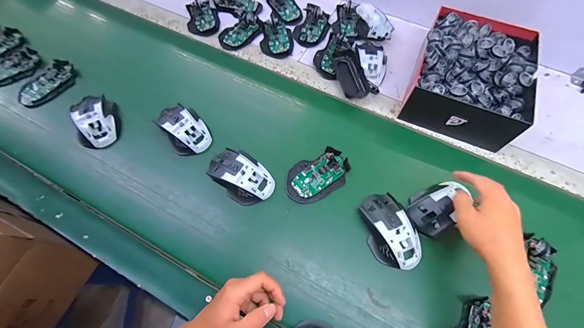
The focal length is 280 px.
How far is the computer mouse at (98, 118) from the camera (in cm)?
51.3
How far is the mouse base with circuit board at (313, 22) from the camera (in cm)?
65.3
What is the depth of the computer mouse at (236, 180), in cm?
46.4
